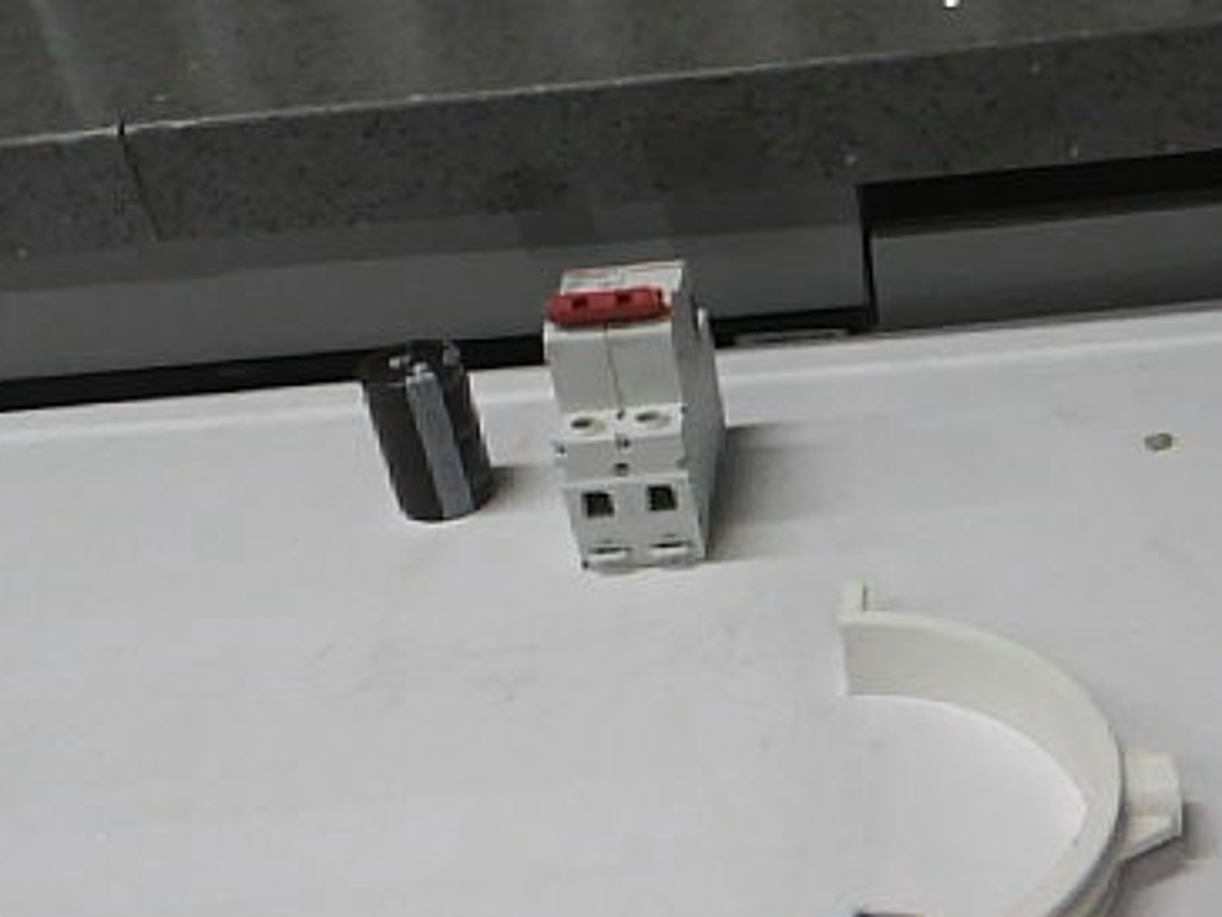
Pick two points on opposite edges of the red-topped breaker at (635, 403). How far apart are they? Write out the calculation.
True size ~ 8.3 cm
Edges: (622, 266), (652, 566)
Apparent size = sqrt((652 - 622)**2 + (566 - 266)**2) = 301 px
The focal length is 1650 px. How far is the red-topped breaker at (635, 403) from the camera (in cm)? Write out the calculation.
Distance from the camera = focal length * true size / apparent size = 1650 * 8.3 / 301 = 45.5 cm
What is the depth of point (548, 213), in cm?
54.7
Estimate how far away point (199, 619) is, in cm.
46.3
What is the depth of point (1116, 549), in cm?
43.9
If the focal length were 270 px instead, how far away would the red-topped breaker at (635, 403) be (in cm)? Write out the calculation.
Distance from the camera = focal length * true size / apparent size = 270 * 8.3 / 301 = 7.4 cm
